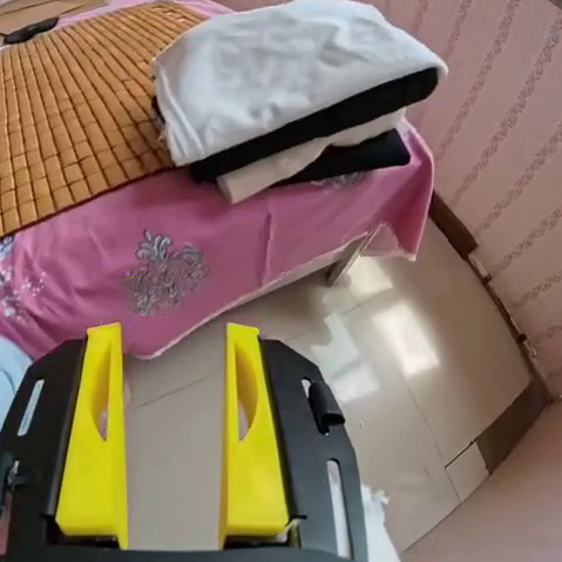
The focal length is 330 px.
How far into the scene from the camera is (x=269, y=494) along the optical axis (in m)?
0.06

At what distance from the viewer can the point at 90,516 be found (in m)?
0.04

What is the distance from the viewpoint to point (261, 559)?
43 mm

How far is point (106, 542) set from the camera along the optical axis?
0.04 meters

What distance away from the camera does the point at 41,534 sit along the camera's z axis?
1.47 inches

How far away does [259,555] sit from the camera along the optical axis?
0.04 m

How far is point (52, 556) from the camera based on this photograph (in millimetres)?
32
